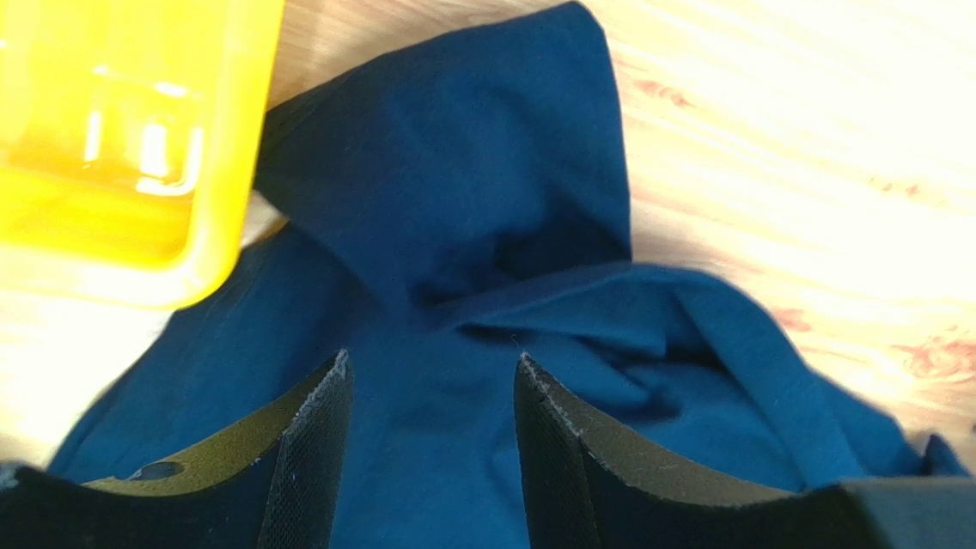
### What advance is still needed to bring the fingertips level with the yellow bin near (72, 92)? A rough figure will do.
7 centimetres more.

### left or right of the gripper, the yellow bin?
From what I can see, left.

